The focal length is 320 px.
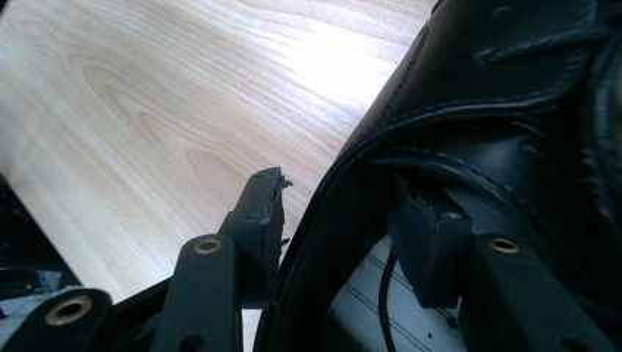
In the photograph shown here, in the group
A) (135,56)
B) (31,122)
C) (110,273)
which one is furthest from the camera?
(31,122)

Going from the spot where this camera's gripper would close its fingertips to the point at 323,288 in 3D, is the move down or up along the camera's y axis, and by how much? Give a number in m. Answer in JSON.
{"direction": "down", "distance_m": 0.041}

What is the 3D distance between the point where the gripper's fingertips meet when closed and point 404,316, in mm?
79

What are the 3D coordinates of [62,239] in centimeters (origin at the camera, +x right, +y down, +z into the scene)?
(-19.6, 5.1, 25.0)

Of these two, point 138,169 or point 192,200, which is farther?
point 138,169

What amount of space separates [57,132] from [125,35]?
103mm

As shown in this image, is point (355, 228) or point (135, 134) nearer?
point (355, 228)

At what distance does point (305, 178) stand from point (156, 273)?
0.399ft

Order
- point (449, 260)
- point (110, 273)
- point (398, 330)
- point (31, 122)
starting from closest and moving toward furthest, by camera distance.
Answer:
point (449, 260), point (398, 330), point (110, 273), point (31, 122)

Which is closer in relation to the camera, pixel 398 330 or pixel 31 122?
pixel 398 330

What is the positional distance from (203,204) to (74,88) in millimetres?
181

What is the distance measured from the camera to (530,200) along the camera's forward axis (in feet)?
0.226

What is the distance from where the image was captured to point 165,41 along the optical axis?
0.245m

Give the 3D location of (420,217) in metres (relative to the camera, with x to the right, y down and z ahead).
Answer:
(0.027, 0.010, 0.078)

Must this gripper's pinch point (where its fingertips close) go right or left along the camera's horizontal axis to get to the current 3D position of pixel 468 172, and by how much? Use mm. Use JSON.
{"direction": "right", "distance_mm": 25}

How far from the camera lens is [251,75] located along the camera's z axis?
210 millimetres

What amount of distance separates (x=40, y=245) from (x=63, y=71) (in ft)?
0.726

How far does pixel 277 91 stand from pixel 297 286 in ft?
0.441

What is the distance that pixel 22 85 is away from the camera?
307mm

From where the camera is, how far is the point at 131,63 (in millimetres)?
255

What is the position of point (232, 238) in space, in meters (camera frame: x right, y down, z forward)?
(-0.018, 0.015, 0.075)

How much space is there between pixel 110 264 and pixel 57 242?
6.4cm

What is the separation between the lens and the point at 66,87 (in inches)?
11.05

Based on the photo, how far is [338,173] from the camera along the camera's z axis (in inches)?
3.21

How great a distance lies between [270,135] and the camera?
0.197 m

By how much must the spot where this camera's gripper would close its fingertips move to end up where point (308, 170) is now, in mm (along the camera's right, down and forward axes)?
(-10, -9, 71)

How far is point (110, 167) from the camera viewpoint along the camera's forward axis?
243 millimetres
